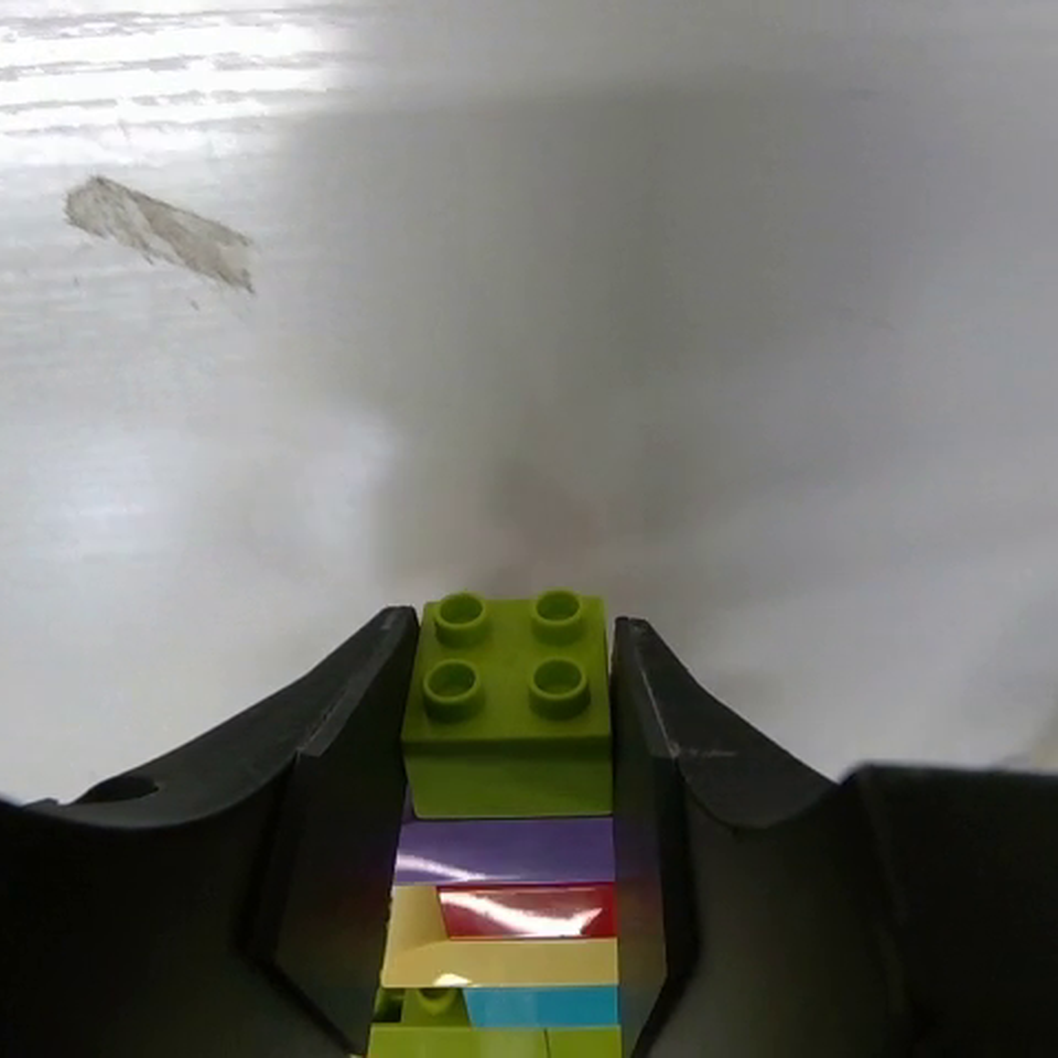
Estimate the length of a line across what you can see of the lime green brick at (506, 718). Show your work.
Real size ~ 3.6 cm
Opposite edges: (504, 601), (509, 817)
Size in pixels = sqrt((509 - 504)**2 + (817 - 601)**2) = 216 px
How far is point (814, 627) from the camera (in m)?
0.212
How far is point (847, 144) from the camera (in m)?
0.150
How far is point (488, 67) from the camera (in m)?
0.138
